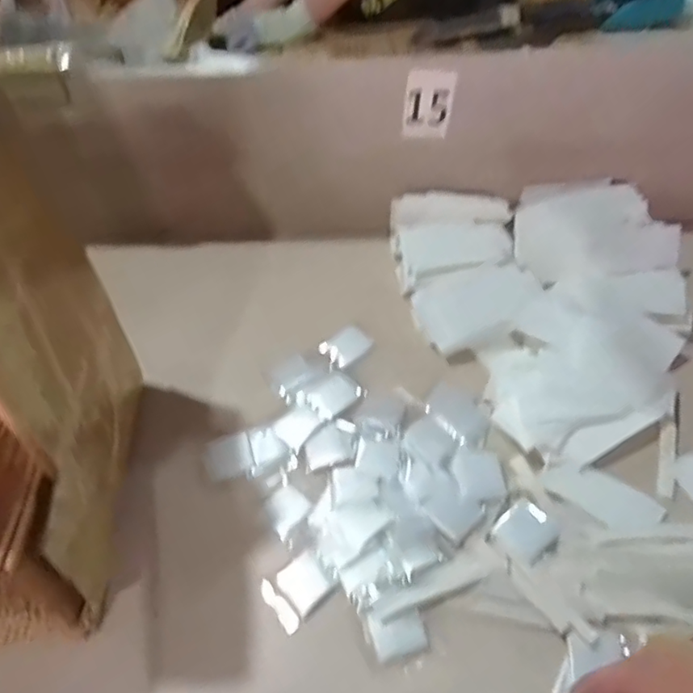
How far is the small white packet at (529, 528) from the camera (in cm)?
45.9
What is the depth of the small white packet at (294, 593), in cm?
44.8
